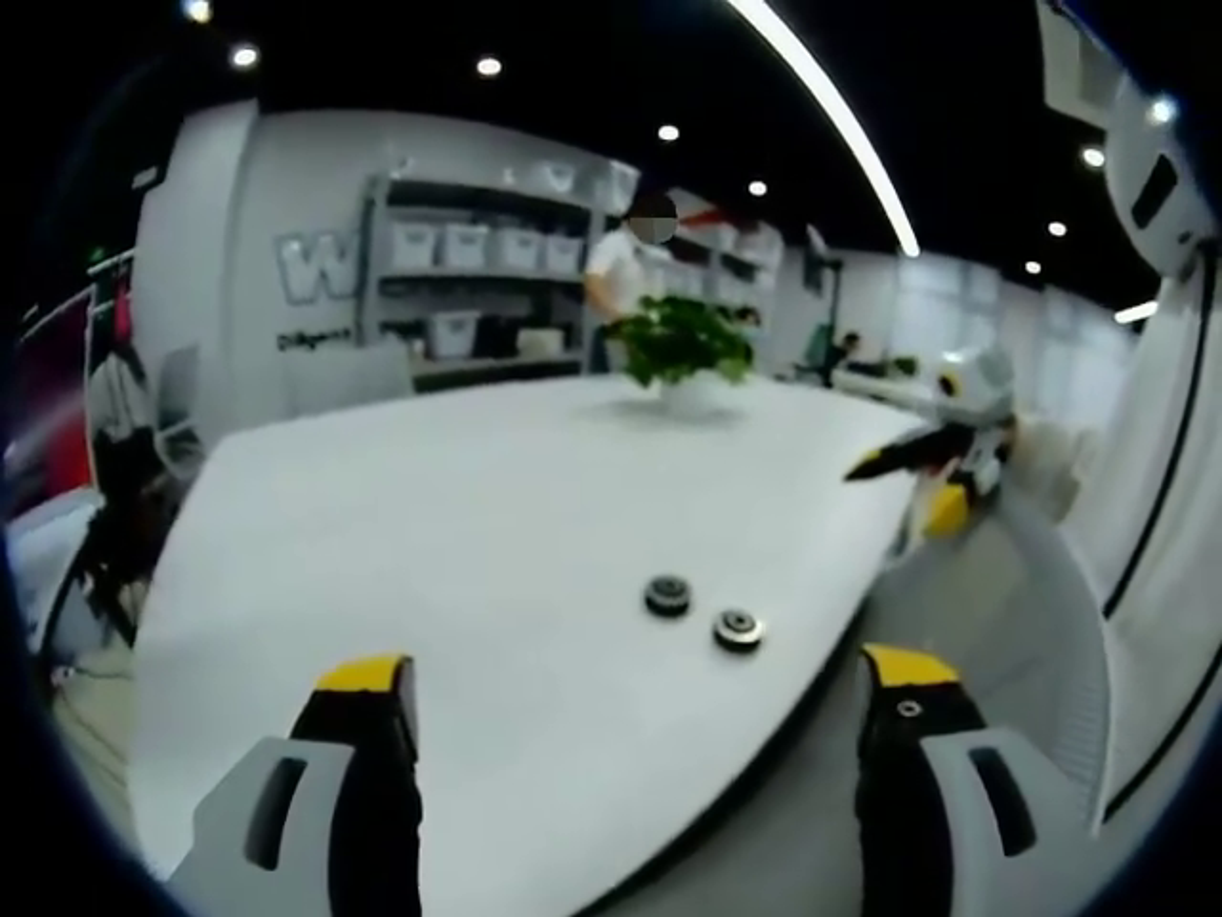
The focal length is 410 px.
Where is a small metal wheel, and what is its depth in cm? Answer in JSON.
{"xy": [736, 631], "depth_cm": 30.0}
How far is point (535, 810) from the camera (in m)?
0.166
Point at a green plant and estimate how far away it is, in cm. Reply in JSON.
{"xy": [676, 339], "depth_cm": 92.2}
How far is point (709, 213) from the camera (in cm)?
364.9
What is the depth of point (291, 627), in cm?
25.1
